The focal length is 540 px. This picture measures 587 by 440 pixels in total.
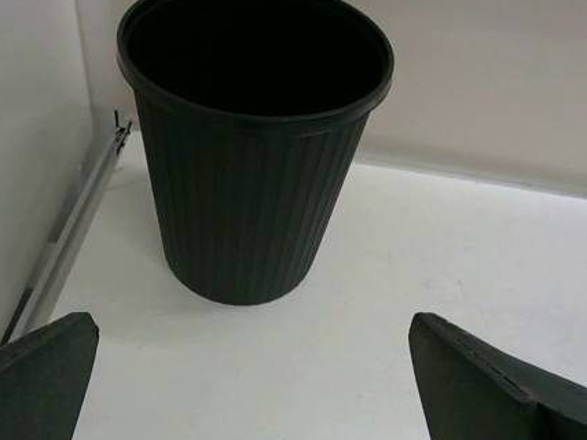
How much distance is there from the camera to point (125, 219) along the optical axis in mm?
668

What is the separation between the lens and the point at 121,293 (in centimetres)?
59.1

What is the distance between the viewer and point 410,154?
2.708 ft

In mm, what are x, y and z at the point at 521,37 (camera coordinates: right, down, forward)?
(282, -224, 689)

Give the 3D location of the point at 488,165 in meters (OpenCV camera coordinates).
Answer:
(0.293, -0.080, 0.824)

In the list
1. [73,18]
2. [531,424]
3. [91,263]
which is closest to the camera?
[531,424]

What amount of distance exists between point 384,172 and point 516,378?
71.5 centimetres

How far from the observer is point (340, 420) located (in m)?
0.522

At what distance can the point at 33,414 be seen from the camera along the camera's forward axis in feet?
0.340

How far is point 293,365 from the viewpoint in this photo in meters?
0.559

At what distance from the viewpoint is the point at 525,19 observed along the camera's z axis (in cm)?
67.3

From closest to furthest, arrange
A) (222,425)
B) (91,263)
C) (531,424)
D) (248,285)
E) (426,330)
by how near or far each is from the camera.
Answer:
(531,424) → (426,330) → (222,425) → (248,285) → (91,263)

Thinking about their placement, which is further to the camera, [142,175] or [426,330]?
[142,175]

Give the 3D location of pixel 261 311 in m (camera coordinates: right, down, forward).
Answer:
(-0.036, 0.103, 0.600)

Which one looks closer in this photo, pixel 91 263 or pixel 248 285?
pixel 248 285

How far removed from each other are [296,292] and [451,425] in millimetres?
510

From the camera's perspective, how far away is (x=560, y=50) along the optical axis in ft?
2.277

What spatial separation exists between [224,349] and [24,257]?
28.0 cm

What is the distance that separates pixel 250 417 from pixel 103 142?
0.513m

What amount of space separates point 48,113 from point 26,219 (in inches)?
5.29

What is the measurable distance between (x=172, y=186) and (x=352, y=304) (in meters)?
0.259

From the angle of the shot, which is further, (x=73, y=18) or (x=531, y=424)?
(x=73, y=18)

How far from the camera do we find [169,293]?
600mm
